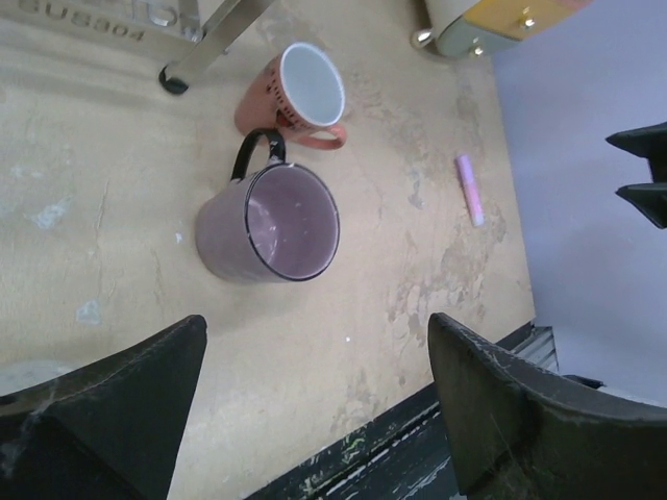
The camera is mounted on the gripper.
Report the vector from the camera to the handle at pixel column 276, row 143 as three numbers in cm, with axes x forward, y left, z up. (30.9, 4.7, 8.4)
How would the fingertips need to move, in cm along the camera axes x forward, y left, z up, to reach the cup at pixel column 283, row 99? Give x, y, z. (16.3, 3.4, 14.4)
